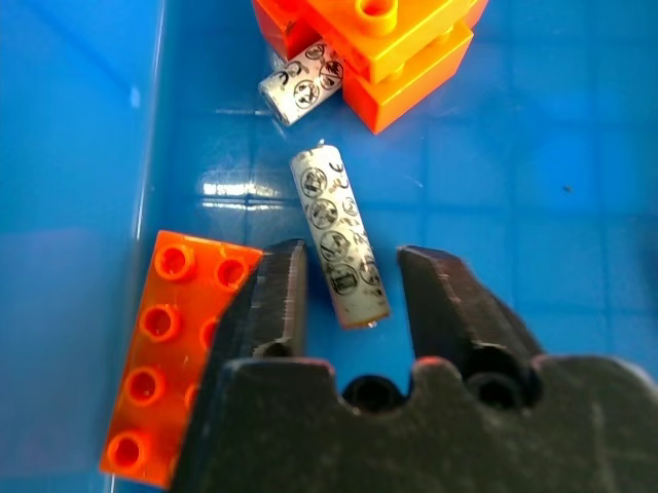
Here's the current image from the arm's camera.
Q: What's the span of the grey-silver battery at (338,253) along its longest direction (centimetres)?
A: About 4.9 cm
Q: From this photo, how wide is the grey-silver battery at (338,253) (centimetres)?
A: About 1.4 cm
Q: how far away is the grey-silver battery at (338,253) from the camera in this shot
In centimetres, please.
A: About 10.6 cm
